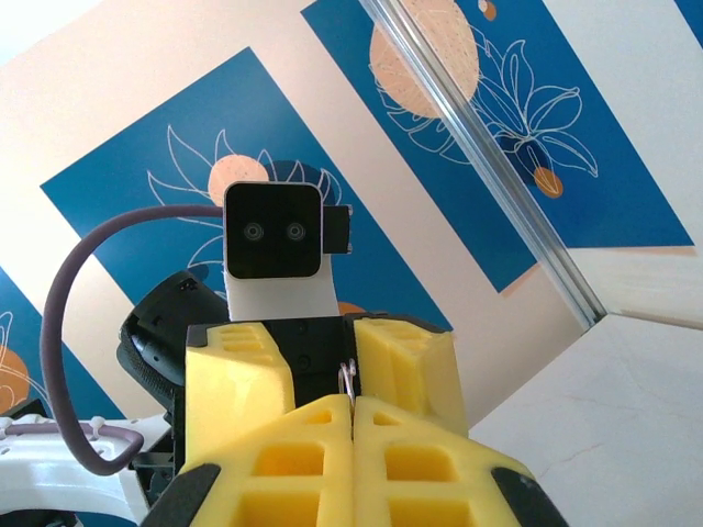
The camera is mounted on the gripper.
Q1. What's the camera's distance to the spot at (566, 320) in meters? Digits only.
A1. 0.823

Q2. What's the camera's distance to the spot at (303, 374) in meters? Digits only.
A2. 0.176

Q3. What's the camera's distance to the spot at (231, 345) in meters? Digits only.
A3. 0.124

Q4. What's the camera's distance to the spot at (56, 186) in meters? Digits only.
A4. 0.693

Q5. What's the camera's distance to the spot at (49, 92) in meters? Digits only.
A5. 0.690

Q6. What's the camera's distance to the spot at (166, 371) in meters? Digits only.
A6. 0.247

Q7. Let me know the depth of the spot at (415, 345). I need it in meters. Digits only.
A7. 0.126

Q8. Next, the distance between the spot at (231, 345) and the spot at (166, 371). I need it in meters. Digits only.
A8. 0.148

